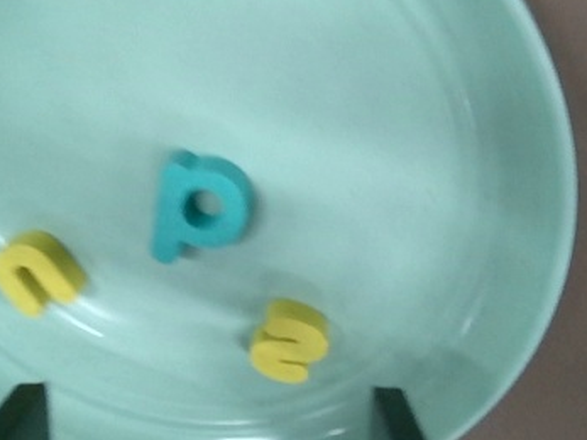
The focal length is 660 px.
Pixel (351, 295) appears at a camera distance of 18.7 centimeters.
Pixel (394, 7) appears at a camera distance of 14.3 centimeters.
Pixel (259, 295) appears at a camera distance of 19.1 centimeters.
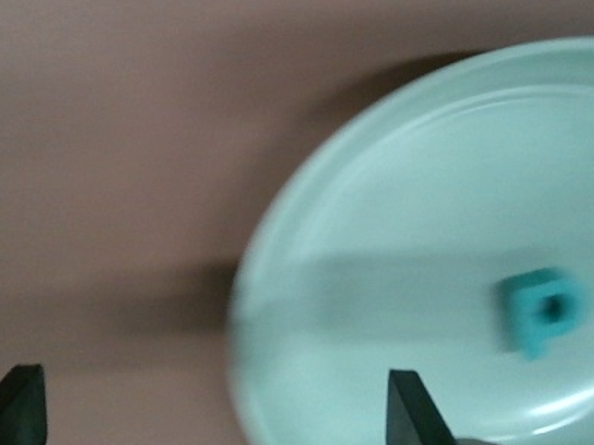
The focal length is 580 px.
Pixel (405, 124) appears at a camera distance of 18.1 centimeters.
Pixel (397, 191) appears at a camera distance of 19.5 centimeters.
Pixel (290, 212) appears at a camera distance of 17.8 centimeters.
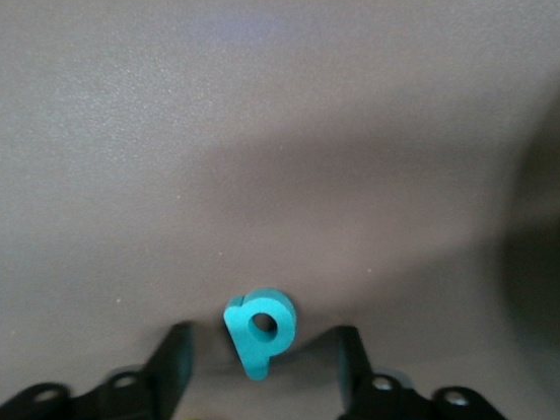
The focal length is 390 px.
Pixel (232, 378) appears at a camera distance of 15.9 centimeters.
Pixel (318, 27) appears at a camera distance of 13.2 centimeters.
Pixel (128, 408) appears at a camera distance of 10.5 centimeters.
